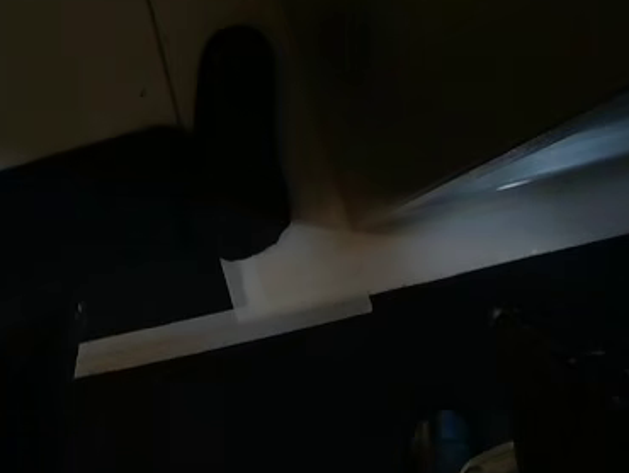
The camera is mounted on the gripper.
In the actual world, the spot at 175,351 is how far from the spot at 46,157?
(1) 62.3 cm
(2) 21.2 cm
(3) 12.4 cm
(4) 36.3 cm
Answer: (2) 21.2 cm
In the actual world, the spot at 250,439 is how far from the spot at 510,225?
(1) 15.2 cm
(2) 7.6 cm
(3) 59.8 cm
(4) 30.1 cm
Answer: (4) 30.1 cm
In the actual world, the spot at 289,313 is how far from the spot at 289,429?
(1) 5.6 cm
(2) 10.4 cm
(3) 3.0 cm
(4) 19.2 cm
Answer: (2) 10.4 cm
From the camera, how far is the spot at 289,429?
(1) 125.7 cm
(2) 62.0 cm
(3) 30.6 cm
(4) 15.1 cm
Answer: (2) 62.0 cm
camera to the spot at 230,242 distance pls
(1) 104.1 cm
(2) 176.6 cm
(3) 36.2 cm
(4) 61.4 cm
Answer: (4) 61.4 cm
